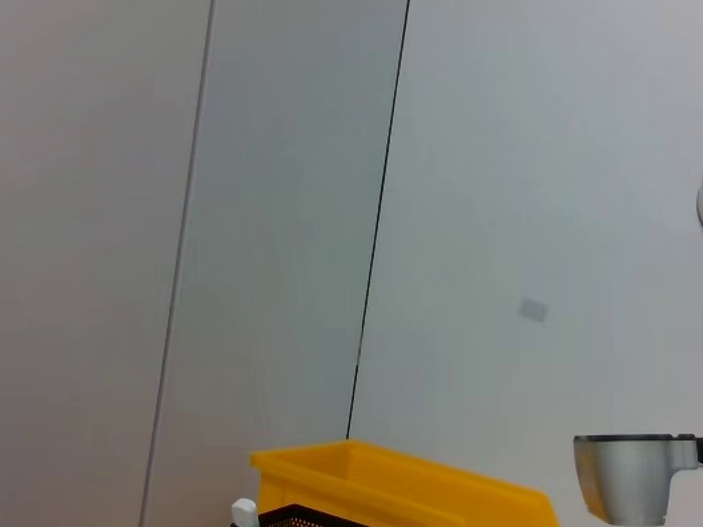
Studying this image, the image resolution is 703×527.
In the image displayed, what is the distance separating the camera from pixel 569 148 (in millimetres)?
896

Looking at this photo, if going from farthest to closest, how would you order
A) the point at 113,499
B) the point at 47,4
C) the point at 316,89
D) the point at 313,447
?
the point at 316,89 → the point at 313,447 → the point at 113,499 → the point at 47,4

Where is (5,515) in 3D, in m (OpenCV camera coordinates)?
(-0.210, 0.153, 0.484)

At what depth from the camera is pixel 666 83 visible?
2.828ft

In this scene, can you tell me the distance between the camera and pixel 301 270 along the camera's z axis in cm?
79.8

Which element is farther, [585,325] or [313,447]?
[585,325]

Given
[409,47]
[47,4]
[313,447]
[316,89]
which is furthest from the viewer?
[409,47]

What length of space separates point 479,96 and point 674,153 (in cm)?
21.6

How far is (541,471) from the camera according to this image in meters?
0.886

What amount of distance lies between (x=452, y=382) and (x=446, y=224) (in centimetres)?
18.3

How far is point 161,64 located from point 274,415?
360mm

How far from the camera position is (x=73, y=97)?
49.4 centimetres

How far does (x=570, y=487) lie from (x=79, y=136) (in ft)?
2.078

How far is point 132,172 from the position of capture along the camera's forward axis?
549 mm

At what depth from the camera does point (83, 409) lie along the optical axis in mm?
532

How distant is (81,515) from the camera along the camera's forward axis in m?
0.540

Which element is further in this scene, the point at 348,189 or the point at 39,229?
the point at 348,189

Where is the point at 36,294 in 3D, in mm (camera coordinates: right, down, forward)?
(-191, 19, 486)

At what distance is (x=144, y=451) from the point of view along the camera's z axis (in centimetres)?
59.1

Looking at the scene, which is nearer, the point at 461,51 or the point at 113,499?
the point at 113,499

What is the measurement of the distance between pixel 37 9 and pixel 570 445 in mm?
675

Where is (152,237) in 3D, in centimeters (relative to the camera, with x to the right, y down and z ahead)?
(-14.2, -1.9, 57.6)

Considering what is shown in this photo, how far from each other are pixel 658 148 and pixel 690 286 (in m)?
0.146
